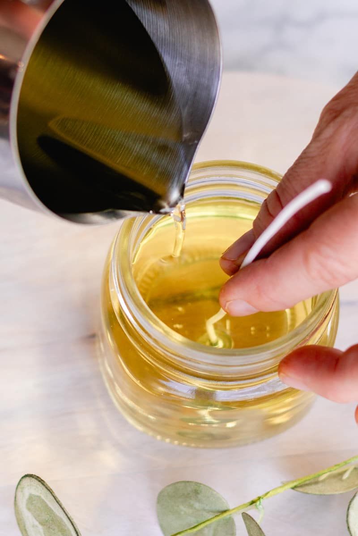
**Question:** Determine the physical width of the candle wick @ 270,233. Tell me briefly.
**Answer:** roughly 0.3 cm

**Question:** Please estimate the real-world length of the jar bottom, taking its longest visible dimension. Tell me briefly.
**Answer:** I make the jar bottom about 6.4 cm.

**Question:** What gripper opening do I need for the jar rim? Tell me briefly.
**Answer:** The jar rim: about 6.7 cm.

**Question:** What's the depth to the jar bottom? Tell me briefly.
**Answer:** The camera is 33.5 cm from the jar bottom.

